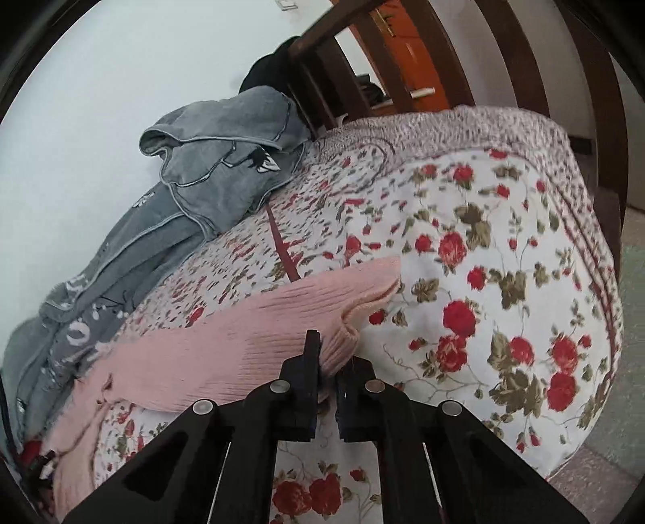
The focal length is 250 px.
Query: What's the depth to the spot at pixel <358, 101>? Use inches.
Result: around 16.3 in
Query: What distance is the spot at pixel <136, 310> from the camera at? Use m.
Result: around 0.432 m
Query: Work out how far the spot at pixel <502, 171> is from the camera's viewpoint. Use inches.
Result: around 5.6 in
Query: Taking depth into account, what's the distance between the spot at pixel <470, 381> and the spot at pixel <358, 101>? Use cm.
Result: around 51.0 cm
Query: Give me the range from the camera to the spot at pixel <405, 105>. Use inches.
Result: around 13.5 in
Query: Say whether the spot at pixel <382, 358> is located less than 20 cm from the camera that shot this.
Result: yes
